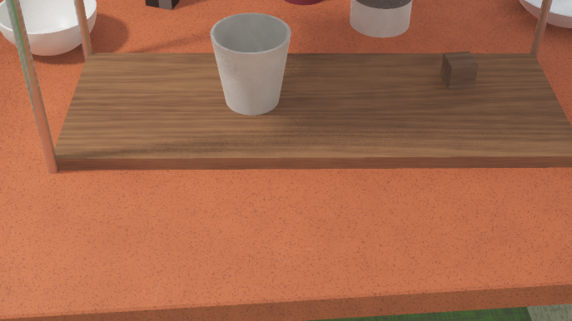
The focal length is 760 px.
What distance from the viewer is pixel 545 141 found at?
754mm

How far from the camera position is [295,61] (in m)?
0.862

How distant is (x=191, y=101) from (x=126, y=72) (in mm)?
93

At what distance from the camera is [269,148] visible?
0.742 meters

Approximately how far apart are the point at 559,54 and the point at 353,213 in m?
0.386

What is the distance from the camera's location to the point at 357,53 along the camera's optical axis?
87.6 centimetres

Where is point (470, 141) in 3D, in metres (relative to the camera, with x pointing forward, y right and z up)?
(0.753, 0.185, 0.019)

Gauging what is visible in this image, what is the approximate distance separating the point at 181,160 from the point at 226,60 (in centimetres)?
10.7

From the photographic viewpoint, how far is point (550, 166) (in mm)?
745

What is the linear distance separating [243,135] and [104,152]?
13.6 cm

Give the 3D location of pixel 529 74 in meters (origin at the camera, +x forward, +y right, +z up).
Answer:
(0.846, 0.275, 0.097)

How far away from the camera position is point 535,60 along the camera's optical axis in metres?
0.869

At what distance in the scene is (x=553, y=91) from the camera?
82.1 cm

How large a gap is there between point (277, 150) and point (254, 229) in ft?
0.317

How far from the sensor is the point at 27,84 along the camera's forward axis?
66.7cm

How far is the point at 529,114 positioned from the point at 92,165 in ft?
1.471

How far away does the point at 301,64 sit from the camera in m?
0.858

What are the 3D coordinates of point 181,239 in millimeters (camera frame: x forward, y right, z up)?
(668, -91, -70)
